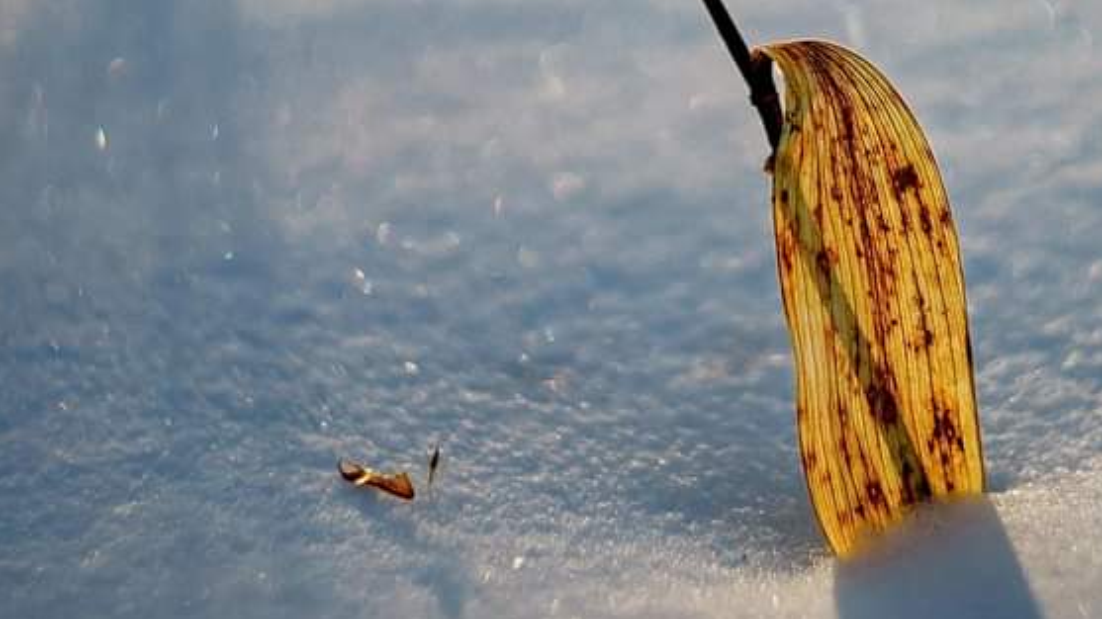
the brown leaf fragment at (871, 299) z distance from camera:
14 inches.
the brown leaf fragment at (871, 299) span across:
1 inch.
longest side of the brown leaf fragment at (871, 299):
2 inches.
